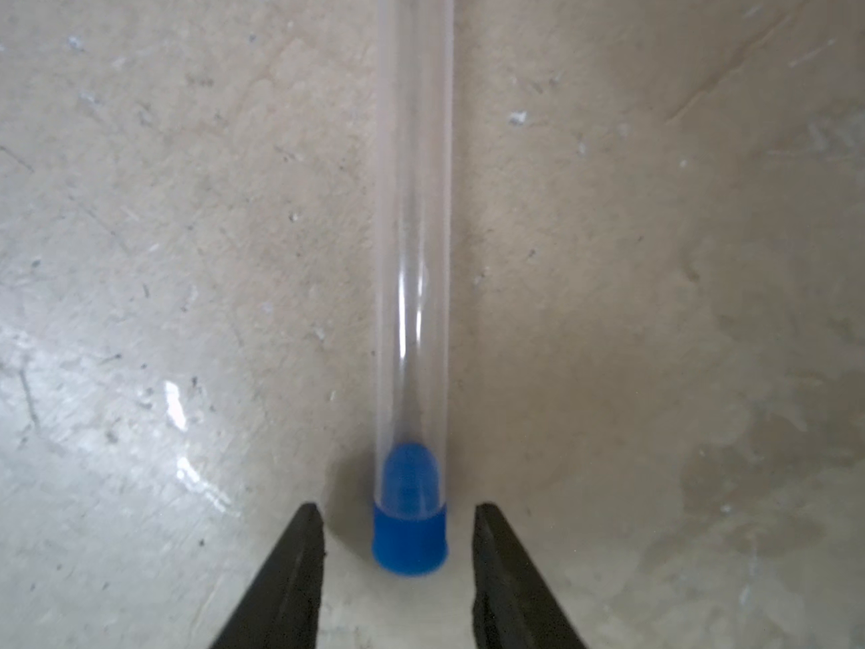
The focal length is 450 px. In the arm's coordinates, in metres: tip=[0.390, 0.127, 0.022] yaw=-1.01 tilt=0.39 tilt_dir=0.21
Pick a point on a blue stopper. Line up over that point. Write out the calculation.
Blue stopper: at (409, 536)
Spot straight below the gripper: (399, 531)
Gap right in the image ~ 0.001 m
Gap up in the image ~ 0.002 m
Image right, in the arm's axes = (cos(yaw), sin(yaw)) = (cos(-1.01), sin(-1.01)) = (0.532, -0.847)
Image up, in the arm's axes = (-sin(yaw), cos(yaw)) = (0.847, 0.532)
Move = gap right * image right + gap up * image up = 0.001 * (0.532, -0.847) + 0.002 * (0.847, 0.532) = (0.002, 0.000) m
Goal = tip + move = (0.390, 0.127) + (0.002, 0.000) = (0.392, 0.127) m
Distance to move = sqrt(0.002**2 + 0.000**2) = 0.002 m
Lined up already (within 0.02 m)? 0.002 < 0.02, so yes
